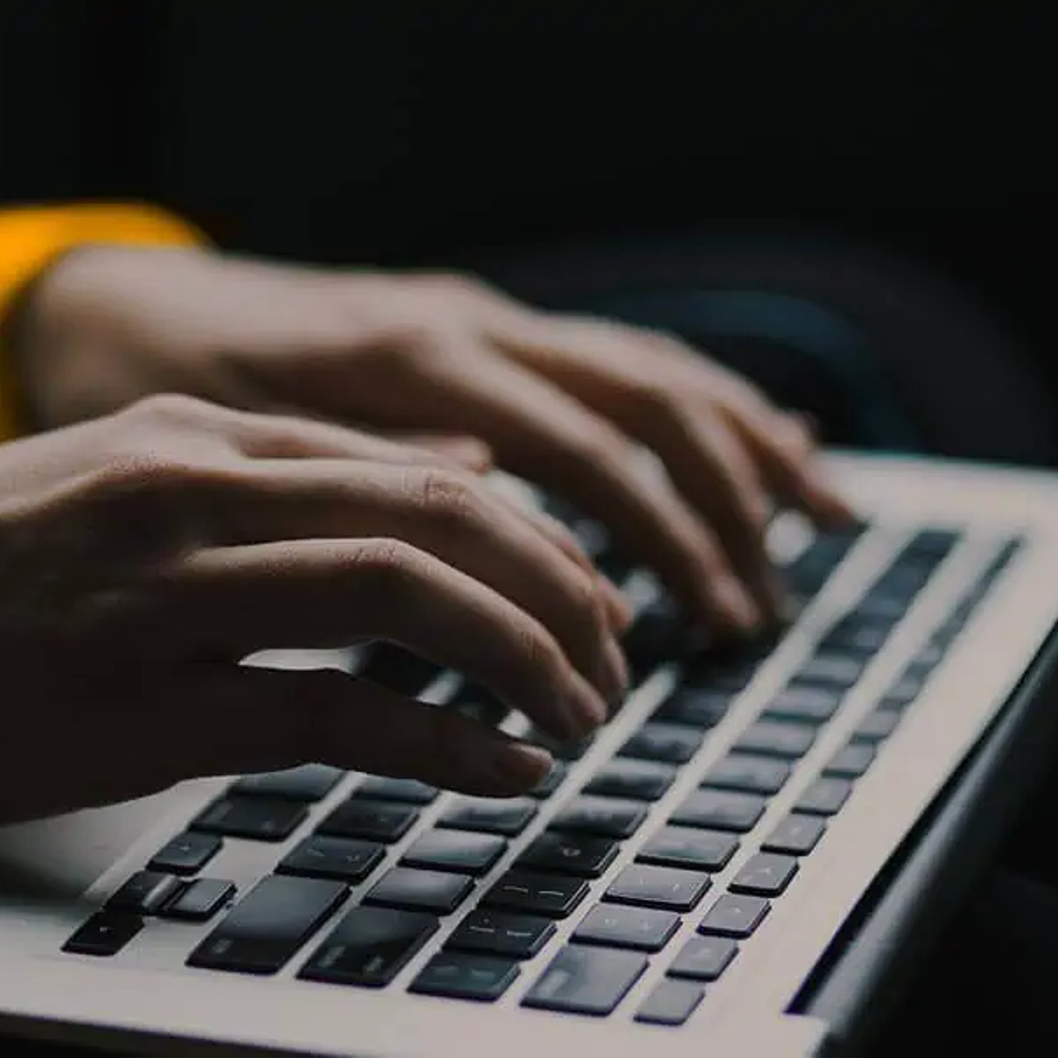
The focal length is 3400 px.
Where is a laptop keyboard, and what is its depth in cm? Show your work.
Position in the image: (562, 823)
Opposite edges: (65, 950), (1016, 544)
Size in pixels = sqrt((1016 - 65)^2 + (950 - 544)^2) = 1034 px
True size: about 21.1 cm
Depth = focal length * true size / size in pixels = 3400 * 21.1 / 1034 = 69.4 cm
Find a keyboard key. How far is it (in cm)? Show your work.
Position in the image: (269, 925)
Opposite edges: (188, 964), (339, 883)
Size in pixels = sqrt((339 - 188)^2 + (964 - 883)^2) = 171 px
True size: about 3.4 cm
Depth = focal length * true size / size in pixels = 3400 * 3.4 / 171 = 67.6 cm
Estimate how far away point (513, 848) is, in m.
0.70
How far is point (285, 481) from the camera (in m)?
0.72
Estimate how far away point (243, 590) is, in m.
0.70
